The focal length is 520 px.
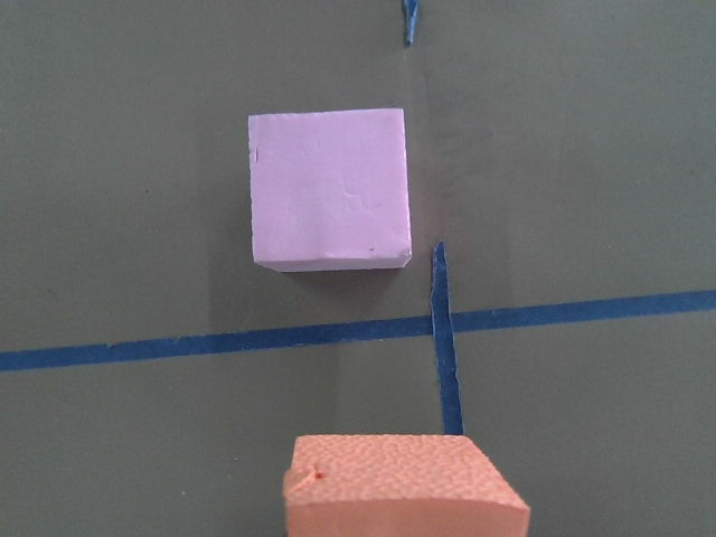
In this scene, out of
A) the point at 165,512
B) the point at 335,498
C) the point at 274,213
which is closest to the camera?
the point at 335,498

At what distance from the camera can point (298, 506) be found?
11.6cm

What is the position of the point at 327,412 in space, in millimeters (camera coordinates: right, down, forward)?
(-15, 69, 255)

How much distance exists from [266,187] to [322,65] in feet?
0.324

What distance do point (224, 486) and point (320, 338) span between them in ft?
0.278

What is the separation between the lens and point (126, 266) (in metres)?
0.262

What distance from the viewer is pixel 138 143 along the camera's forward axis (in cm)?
26.7

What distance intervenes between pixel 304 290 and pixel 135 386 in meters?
0.096

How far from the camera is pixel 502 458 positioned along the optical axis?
0.825 ft

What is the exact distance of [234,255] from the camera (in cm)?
26.2

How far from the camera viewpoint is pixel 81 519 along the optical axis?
252 millimetres

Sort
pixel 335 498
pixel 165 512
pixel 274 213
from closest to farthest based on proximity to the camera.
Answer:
pixel 335 498, pixel 274 213, pixel 165 512

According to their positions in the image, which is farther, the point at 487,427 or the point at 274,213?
the point at 487,427

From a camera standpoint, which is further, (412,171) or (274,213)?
(412,171)

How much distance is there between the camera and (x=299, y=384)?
25.6cm

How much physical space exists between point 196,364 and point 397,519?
166 mm

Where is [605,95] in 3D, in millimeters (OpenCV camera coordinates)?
(126, -90, 265)

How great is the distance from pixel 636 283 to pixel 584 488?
10.3cm

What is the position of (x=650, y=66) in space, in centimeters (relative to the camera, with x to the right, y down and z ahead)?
(15.0, -10.5, 26.6)

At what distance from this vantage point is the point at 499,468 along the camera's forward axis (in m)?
0.251

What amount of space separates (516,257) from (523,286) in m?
0.015

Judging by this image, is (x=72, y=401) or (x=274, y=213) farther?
(x=72, y=401)

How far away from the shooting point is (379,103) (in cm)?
26.6
